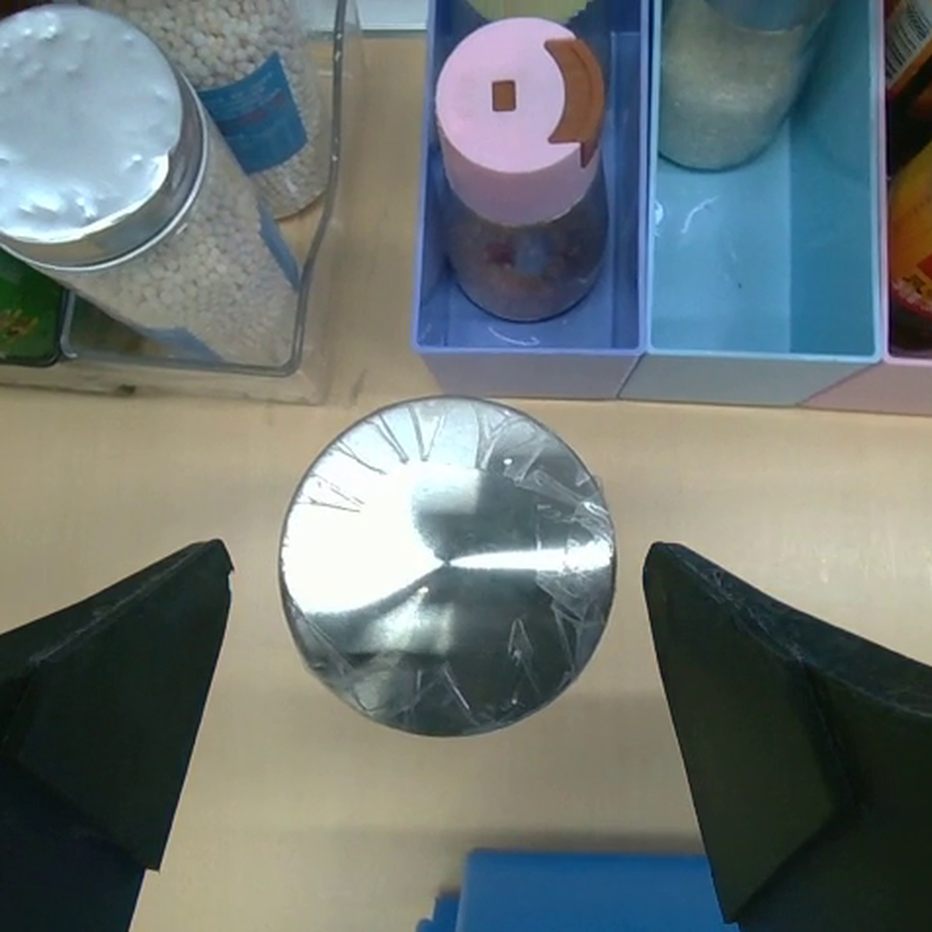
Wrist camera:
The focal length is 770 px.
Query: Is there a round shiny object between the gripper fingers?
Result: Yes, a round silver object sits between the gripper fingers.
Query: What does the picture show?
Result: A gripper's two dark fingers are on either side of a round, shiny silver object on a light wooden surface, with jars and bottles in colourful bins behind it and a blue object at the bottom.
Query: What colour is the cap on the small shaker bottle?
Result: Pink and brown
